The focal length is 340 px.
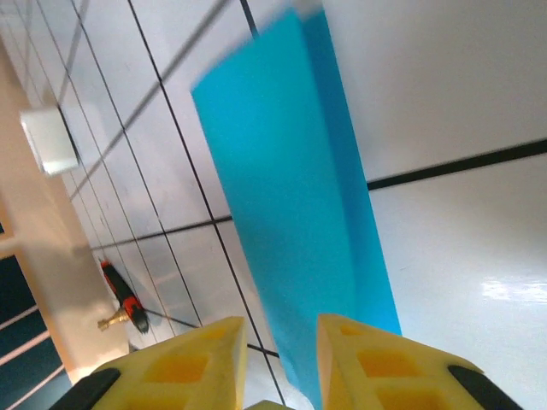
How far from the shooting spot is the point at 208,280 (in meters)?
0.275

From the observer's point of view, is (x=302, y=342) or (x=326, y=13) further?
(x=302, y=342)

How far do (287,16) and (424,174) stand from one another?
0.250ft

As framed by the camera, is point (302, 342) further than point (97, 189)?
No

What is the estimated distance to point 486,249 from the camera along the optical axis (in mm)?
106

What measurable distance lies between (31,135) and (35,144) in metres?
0.013

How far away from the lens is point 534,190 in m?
0.092

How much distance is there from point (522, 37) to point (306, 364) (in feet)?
0.591

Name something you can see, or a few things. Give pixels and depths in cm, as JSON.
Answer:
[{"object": "cube", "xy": [50, 141], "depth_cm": 44.0}, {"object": "paper", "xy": [291, 214], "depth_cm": 16.0}]

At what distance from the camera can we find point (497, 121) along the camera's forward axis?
0.093 meters

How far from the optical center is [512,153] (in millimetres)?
93

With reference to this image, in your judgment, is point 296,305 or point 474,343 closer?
point 474,343

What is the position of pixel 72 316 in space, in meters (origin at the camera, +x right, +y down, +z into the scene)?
(-0.394, 0.212, 0.656)

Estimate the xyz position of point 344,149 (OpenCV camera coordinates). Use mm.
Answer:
(27, -23, 129)

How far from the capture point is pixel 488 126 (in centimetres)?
9.5

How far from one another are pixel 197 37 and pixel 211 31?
0.014 metres

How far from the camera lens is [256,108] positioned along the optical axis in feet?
0.501

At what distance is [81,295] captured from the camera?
0.670 metres
